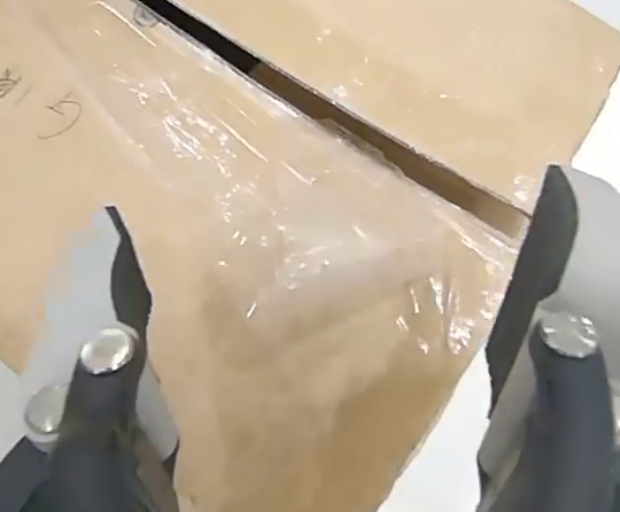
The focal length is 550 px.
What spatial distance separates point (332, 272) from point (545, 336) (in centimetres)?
11.4

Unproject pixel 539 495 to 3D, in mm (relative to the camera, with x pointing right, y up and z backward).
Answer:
(27, -29, -70)

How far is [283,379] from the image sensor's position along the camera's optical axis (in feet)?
0.62

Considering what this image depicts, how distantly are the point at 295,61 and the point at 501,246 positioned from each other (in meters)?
0.10

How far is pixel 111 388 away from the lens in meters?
0.08

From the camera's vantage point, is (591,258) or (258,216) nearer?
(591,258)

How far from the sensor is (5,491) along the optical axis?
86 mm

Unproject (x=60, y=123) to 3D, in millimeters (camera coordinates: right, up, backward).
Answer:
(-92, 47, -205)

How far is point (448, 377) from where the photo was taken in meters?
0.19

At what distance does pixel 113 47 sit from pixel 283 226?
97mm

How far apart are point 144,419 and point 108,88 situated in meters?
0.15

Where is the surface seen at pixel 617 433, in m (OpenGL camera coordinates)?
(0.040, -0.024, -0.074)

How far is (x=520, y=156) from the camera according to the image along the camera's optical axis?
20.0cm

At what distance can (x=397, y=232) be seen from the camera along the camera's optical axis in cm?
19.3

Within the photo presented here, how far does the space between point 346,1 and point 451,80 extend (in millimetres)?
55

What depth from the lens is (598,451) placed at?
2.83 inches

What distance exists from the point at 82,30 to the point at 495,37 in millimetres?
165

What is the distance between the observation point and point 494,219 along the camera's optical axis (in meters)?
0.20

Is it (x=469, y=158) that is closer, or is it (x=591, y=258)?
(x=591, y=258)

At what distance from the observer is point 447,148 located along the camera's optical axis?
0.647 feet
